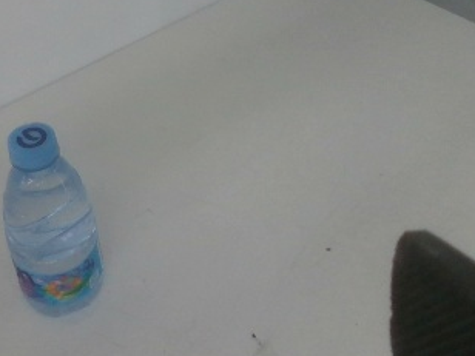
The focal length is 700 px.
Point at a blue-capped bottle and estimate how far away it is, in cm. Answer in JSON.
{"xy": [50, 219], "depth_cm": 47.2}
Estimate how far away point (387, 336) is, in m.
0.513
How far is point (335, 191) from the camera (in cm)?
61.8
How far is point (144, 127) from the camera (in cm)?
70.7
